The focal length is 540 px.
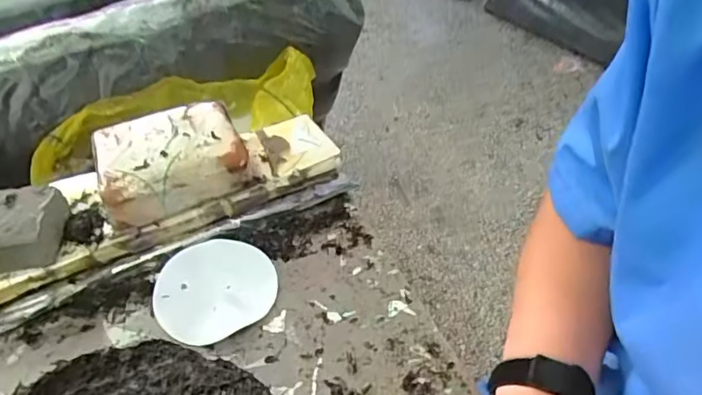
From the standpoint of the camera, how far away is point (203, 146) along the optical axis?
545 millimetres

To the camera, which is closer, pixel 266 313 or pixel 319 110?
pixel 266 313

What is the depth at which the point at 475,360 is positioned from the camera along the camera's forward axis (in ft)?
3.795

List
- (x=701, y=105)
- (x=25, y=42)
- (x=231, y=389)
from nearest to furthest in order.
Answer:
(x=701, y=105), (x=231, y=389), (x=25, y=42)

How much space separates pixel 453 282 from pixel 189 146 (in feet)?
3.015

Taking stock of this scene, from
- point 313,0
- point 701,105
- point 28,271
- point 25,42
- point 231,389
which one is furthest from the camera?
point 313,0

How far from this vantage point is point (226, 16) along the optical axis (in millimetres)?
791

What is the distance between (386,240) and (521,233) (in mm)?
349

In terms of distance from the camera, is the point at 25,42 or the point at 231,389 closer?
the point at 231,389

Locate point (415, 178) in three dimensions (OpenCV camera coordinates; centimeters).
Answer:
(18.6, -5.4, 155.5)

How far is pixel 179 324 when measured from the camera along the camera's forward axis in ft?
1.673

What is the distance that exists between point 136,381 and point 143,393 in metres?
0.013

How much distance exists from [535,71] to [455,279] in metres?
1.160

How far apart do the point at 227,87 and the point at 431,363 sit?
1.802 feet

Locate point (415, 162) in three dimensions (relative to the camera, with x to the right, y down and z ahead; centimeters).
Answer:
(19.1, -10.3, 159.7)

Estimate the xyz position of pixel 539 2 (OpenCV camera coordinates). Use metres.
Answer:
(0.742, -0.767, 2.113)

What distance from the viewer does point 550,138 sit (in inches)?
66.42

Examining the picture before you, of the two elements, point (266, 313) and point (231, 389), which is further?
point (266, 313)

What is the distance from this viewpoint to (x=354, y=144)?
5.388 ft

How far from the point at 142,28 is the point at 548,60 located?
67.77 inches

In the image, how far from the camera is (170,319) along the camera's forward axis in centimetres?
51.1

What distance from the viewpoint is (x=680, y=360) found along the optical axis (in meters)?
0.262

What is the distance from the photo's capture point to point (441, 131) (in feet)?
5.589
